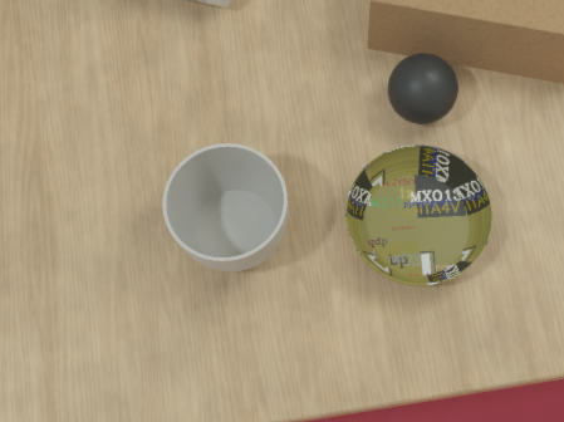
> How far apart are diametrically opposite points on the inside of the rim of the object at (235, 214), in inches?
3.9
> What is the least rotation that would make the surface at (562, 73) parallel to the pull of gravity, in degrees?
0
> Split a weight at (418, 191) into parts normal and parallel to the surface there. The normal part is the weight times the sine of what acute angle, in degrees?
90
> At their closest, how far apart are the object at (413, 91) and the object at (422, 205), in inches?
1.0
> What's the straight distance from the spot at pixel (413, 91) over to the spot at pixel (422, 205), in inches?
4.2
